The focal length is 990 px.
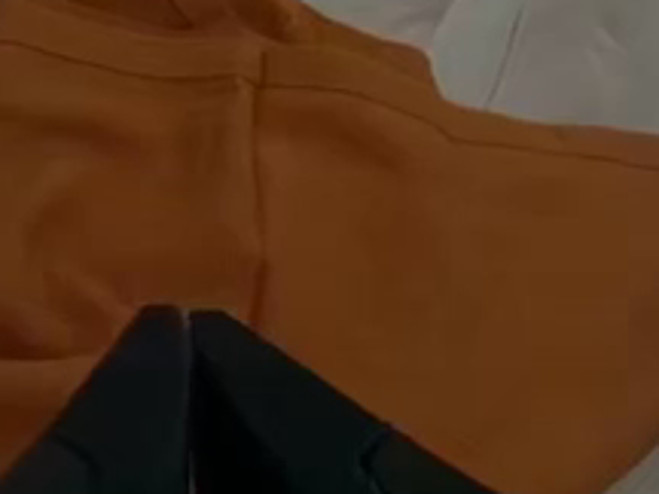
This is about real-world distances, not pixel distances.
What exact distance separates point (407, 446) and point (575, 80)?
0.35m

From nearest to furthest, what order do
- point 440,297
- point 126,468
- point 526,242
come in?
point 126,468
point 440,297
point 526,242

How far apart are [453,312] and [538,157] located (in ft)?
0.27

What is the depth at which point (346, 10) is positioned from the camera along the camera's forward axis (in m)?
0.35

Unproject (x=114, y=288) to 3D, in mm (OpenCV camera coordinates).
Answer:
(-55, 11, 249)

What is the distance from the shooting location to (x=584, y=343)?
33.5 cm

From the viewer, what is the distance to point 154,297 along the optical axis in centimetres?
25.8

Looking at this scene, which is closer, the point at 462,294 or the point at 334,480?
the point at 334,480

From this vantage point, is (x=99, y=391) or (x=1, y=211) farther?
(x=1, y=211)

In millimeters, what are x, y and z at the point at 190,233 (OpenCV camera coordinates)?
(-39, -4, 271)

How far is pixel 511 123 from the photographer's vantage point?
0.37 meters

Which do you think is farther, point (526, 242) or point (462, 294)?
point (526, 242)

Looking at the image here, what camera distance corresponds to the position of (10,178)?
0.24 metres

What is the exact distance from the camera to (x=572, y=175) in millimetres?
376

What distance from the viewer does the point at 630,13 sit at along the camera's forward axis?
0.44 m

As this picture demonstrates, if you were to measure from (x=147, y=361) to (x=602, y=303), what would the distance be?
0.28 m

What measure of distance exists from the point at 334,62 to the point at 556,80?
0.389 ft

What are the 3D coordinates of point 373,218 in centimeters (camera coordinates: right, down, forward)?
(1.2, -0.9, 30.8)

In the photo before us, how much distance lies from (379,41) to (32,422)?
7.21 inches

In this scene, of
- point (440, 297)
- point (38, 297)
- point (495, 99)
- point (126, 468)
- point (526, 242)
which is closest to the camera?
point (126, 468)

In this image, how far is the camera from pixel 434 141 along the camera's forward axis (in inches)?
13.20

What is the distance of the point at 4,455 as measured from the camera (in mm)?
214

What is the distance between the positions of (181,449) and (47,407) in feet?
0.50
